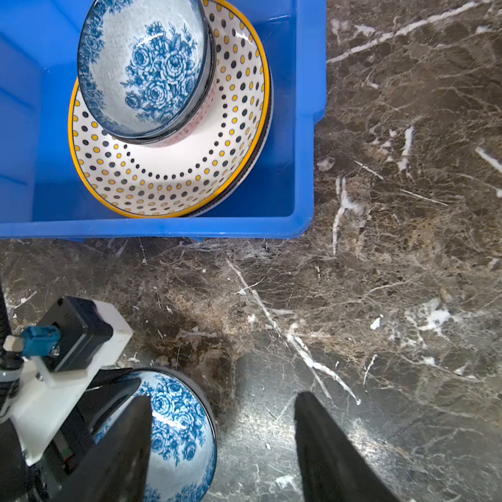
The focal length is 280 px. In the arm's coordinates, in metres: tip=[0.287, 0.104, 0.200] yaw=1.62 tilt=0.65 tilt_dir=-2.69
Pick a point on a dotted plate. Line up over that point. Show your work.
Dotted plate: at (166, 182)
Where the gripper would land: (277, 327)
Gap right in the picture ≈ -0.102 m
Gap up in the picture ≈ 0.134 m
Picture right, in the arm's axes = (cos(yaw), sin(yaw)) = (cos(1.62), sin(1.62)) = (-0.049, 0.999)
Picture up, in the arm's axes = (-sin(yaw), cos(yaw)) = (-0.999, -0.049)
Move = gap right × picture right + gap up × picture up = -0.102 × (-0.049, 0.999) + 0.134 × (-0.999, -0.049) = (-0.129, -0.108) m
Goal = tip + move = (0.287, 0.104) + (-0.129, -0.108) = (0.158, -0.004) m
Distance to move = √((-0.129)² + (-0.108)²) = 0.168 m
Already lined up (within 0.02 m)? 0.168 ≥ 0.02, so no
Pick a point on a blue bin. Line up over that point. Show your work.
Blue bin: at (4, 147)
Where the gripper would land: (277, 327)
Gap right in the picture ≈ -0.310 m
Gap up in the picture ≈ 0.193 m
Picture right, in the arm's axes = (cos(yaw), sin(yaw)) = (cos(1.62), sin(1.62)) = (-0.049, 0.999)
Picture up, in the arm's axes = (-sin(yaw), cos(yaw)) = (-0.999, -0.049)
Move = gap right × picture right + gap up × picture up = -0.310 × (-0.049, 0.999) + 0.193 × (-0.999, -0.049) = (-0.178, -0.319) m
Goal = tip + move = (0.287, 0.104) + (-0.178, -0.319) = (0.109, -0.215) m
Distance to move = √((-0.178)² + (-0.319)²) = 0.365 m
Already lined up (within 0.02 m)? 0.365 ≥ 0.02, so no
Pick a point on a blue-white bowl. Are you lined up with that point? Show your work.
Blue-white bowl: at (147, 58)
Where the gripper would land: (277, 327)
Gap right in the picture ≈ -0.101 m
Gap up in the picture ≈ 0.228 m
Picture right, in the arm's axes = (cos(yaw), sin(yaw)) = (cos(1.62), sin(1.62)) = (-0.049, 0.999)
Picture up, in the arm's axes = (-sin(yaw), cos(yaw)) = (-0.999, -0.049)
Move = gap right × picture right + gap up × picture up = -0.101 × (-0.049, 0.999) + 0.228 × (-0.999, -0.049) = (-0.223, -0.112) m
Goal = tip + move = (0.287, 0.104) + (-0.223, -0.112) = (0.064, -0.008) m
Distance to move = √((-0.223)² + (-0.112)²) = 0.250 m
Lined up (within 0.02 m)? 0.250 ≥ 0.02, so no
